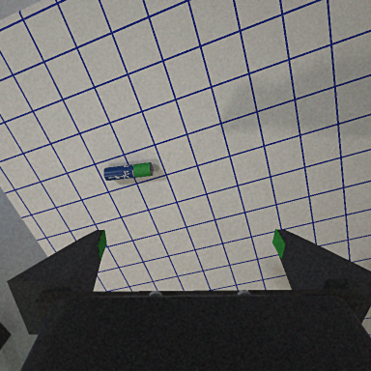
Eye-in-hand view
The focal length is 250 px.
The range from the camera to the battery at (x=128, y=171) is 25.5 cm.
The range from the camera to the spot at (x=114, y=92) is 23.6 cm.
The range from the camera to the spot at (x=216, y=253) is 31.1 cm.
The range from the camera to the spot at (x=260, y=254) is 30.9 cm.
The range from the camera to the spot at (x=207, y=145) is 25.5 cm.
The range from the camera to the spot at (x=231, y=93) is 23.4 cm.
